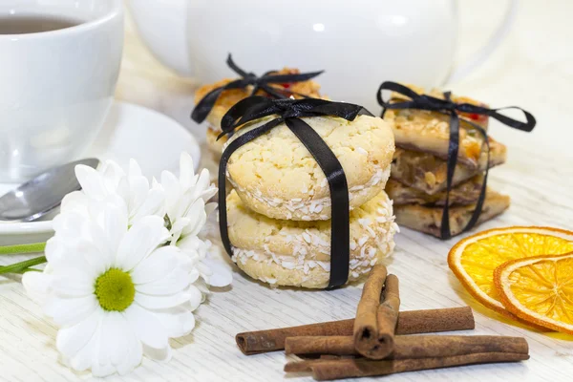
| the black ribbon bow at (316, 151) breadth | 2.5 inches |
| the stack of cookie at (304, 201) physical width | 2.7 inches |
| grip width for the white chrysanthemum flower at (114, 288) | 2.1 inches |
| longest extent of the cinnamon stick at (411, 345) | 3.2 inches |
